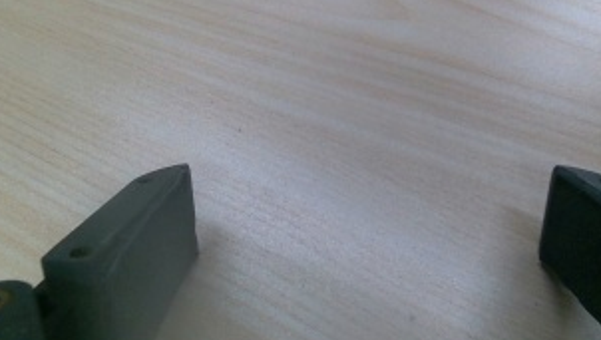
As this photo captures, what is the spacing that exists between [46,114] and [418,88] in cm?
10.7

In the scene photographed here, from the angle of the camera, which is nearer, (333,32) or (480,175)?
(480,175)

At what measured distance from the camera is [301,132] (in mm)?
119

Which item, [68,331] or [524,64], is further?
[524,64]

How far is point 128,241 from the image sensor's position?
0.208 feet

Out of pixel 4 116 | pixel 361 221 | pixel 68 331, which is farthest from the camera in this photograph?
pixel 4 116

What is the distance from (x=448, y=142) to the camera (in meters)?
0.12

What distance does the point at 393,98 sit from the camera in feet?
0.40

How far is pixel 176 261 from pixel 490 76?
10.0 cm

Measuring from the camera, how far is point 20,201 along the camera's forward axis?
4.52 inches

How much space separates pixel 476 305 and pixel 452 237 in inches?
0.64

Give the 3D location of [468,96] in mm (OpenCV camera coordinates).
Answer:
(49, -21, 122)

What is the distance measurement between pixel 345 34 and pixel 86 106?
8.0 cm

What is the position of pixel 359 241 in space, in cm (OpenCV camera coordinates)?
(1.4, 1.7, 10.4)

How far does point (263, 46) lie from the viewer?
0.442 ft

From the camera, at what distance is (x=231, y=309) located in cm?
9.9

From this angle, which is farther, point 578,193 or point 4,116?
point 4,116

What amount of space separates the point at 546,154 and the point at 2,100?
0.15 meters

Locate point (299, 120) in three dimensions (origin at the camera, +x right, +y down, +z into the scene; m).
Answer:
(0.000, -0.014, 0.121)

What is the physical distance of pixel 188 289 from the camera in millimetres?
102

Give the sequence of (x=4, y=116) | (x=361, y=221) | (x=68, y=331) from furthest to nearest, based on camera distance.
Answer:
(x=4, y=116) > (x=361, y=221) > (x=68, y=331)

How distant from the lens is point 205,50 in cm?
13.5

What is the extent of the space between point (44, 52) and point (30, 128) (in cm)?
2.8
